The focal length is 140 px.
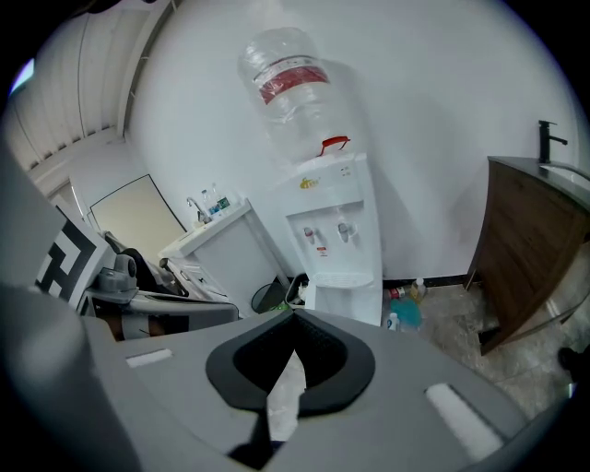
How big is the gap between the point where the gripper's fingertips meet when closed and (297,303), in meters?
0.772

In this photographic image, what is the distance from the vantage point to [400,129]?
1.108ft

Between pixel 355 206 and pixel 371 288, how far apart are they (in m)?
0.339

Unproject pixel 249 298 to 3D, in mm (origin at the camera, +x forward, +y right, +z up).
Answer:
(833, -302, -393)

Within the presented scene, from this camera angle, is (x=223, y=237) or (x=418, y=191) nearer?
(x=418, y=191)

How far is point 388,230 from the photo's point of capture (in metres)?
0.570

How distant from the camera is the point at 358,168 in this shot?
0.278 metres

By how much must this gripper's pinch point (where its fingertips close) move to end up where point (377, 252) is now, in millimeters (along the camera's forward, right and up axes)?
(287, 258, 8)

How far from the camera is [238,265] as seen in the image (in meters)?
0.785

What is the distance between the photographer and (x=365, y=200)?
320 millimetres

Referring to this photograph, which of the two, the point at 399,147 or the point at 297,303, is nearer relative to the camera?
the point at 399,147

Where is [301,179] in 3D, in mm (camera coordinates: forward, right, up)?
(352, 15, 154)

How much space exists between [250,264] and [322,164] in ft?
2.446

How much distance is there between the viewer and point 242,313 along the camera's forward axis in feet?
2.551

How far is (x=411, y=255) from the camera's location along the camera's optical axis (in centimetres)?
58.9

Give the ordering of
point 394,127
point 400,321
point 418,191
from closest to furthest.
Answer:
point 394,127, point 418,191, point 400,321

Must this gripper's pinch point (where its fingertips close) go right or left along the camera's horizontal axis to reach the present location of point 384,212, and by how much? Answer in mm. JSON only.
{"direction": "right", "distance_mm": 386}

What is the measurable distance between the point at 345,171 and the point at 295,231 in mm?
263

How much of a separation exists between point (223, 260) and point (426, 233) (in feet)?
3.340

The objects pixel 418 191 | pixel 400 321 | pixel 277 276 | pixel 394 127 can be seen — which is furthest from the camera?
pixel 277 276

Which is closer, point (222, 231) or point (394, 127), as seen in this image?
point (394, 127)

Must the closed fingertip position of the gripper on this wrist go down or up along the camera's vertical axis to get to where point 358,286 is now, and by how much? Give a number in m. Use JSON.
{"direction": "down", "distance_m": 0.130}

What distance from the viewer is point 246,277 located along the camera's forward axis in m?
0.830

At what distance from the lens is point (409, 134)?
1.091ft

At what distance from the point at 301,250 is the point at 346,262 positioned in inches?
6.79

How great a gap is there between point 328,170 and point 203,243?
2.096ft

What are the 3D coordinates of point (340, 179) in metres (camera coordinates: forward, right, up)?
(0.311, 0.106, 0.139)
